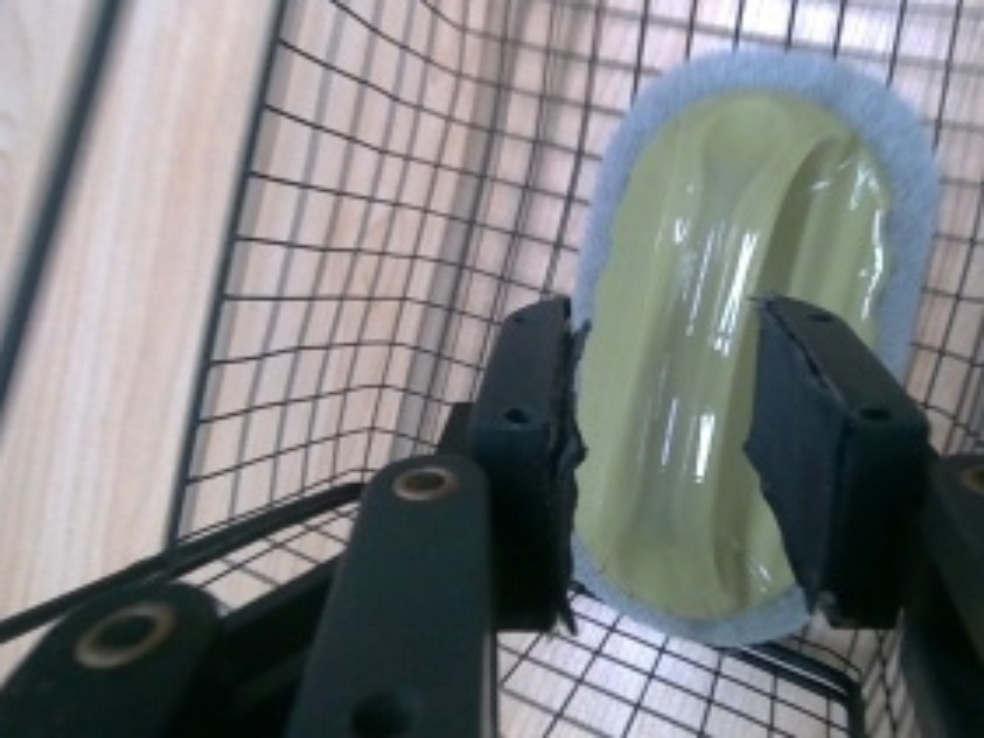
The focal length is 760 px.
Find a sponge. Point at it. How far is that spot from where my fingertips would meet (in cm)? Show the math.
Where the fingertips would meet: pixel (653, 369), depth ≈ 11.4 cm
Sponge: pixel (765, 190), depth ≈ 14.9 cm
Forward = object depth - fingertip depth = 14.9 - 11.4 = 3.5 cm
Right of the fingertips ≈ 2.5 cm
Down from the fingertips ≈ -3.3 cm
Total distance = √(forward² + right² + down²) = √(3.5² + 2.5² + (-3.3)²) = 5.4 cm
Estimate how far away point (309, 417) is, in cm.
23.8
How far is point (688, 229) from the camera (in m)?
0.15
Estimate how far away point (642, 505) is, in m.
0.16
